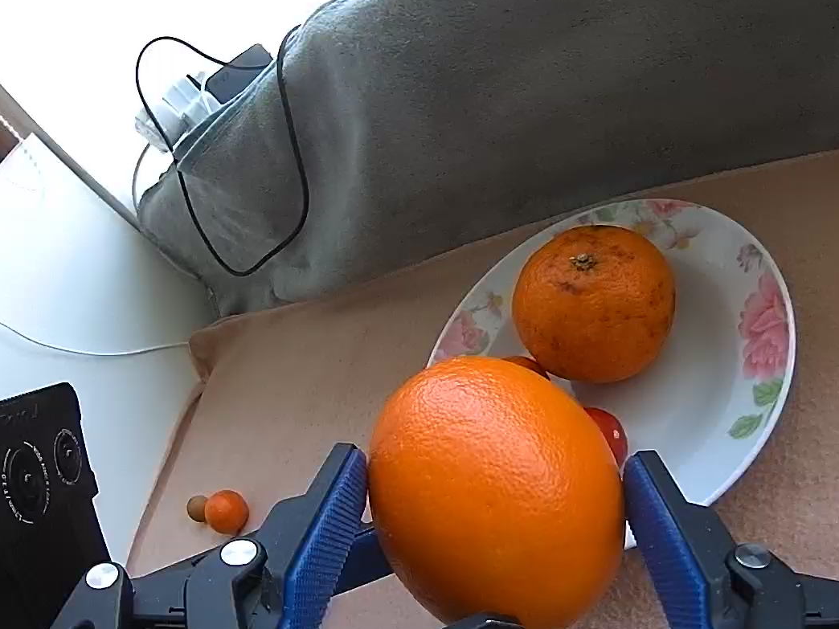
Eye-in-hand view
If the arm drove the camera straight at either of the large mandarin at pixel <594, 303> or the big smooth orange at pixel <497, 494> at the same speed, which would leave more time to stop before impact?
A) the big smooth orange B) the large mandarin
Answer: B
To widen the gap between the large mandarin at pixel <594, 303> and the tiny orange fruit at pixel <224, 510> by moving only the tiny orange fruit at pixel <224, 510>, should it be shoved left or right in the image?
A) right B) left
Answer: B
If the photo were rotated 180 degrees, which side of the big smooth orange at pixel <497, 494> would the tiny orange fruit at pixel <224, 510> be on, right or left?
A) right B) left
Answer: A
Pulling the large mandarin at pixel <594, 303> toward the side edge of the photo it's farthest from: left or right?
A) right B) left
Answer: B
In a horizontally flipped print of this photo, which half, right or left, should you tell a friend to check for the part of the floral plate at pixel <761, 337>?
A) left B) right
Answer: A
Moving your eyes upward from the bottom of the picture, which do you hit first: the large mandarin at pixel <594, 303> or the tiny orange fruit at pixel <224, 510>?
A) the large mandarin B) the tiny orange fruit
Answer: B
